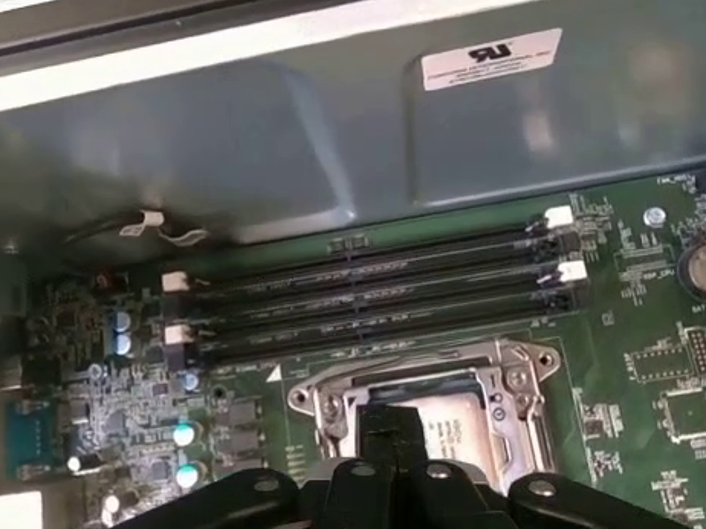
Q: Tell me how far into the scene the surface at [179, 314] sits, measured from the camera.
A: 22.9 cm.
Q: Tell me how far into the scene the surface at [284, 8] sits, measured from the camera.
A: 9.7 cm.
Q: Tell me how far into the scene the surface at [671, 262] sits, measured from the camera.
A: 22.8 cm.
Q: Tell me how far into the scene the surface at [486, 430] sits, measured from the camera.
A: 21.7 cm.
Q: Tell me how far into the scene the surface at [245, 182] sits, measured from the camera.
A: 19.2 cm.
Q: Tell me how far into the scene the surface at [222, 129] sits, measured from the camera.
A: 15.2 cm.
